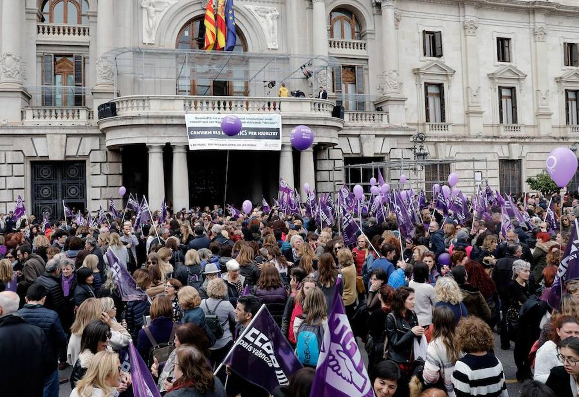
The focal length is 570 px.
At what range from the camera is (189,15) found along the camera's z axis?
28.0 meters

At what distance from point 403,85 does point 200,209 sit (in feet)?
45.9

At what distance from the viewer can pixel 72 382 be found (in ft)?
16.8

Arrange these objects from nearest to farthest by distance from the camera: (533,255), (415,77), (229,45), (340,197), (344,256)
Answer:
(344,256)
(533,255)
(340,197)
(229,45)
(415,77)

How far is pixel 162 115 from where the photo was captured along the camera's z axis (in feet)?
76.2

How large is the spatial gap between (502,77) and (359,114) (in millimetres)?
10863

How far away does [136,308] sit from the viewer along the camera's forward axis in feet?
23.0

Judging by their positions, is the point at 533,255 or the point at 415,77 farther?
the point at 415,77

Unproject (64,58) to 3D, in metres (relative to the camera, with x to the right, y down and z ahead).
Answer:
(-10.77, -6.69, 27.16)

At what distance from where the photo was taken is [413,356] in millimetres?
5695

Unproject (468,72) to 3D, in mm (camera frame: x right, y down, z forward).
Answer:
(10580, -7447, 33500)

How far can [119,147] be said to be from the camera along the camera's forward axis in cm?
2520

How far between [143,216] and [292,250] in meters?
6.17

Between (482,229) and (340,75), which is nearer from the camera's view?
(482,229)

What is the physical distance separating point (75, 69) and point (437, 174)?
20.1 meters

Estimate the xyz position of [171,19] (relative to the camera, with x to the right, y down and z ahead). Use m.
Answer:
(-5.71, -8.70, 27.58)

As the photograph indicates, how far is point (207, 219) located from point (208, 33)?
11860 mm

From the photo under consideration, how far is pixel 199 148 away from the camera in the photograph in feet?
75.7

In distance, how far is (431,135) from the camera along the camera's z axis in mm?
32281

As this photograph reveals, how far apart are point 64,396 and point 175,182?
1627 cm

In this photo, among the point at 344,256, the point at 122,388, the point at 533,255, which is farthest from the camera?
the point at 533,255

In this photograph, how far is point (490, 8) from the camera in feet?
112

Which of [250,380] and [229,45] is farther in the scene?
[229,45]
